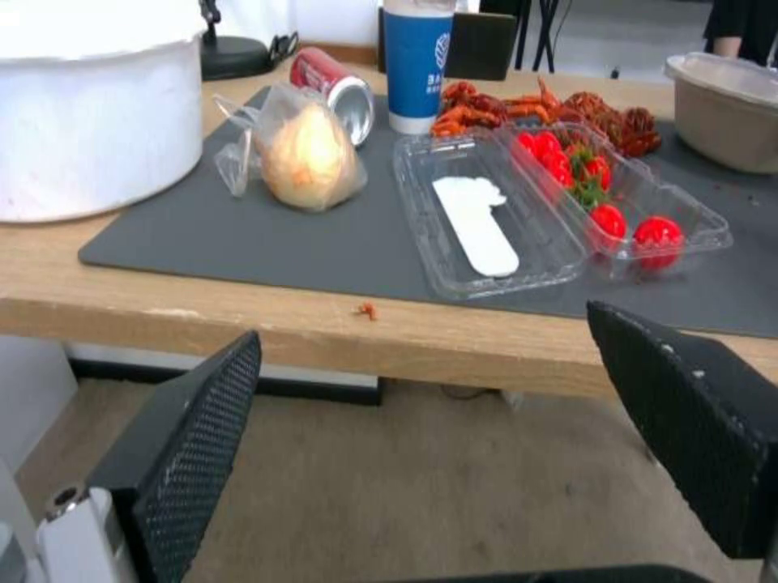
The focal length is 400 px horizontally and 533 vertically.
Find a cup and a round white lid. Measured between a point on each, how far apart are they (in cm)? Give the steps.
Cup: pixel (417, 25), depth ≈ 40.4 cm
Round white lid: pixel (39, 29), depth ≈ 23.1 cm
Offset across the image ≈ 25.2 cm
Depth offset = 40.4 - 23.1 = 17.3 cm
Straight-line distance = √(offset across the image² + depth offset²) = √(25.2² + 17.3²) = 30.6 cm
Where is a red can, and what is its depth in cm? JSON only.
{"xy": [317, 71], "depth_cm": 42.7}
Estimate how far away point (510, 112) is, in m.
0.489
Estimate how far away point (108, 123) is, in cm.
27.3
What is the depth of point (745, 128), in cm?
40.6
